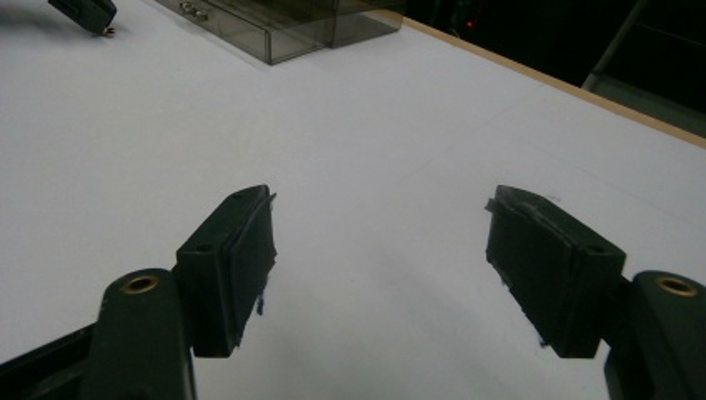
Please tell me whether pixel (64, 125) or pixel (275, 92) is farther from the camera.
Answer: pixel (275, 92)
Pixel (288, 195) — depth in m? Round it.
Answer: 0.20
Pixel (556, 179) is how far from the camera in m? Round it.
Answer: 0.26
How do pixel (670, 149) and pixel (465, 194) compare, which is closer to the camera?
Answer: pixel (465, 194)
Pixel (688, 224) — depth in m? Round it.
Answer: 0.25
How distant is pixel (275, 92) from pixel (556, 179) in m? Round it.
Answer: 0.22
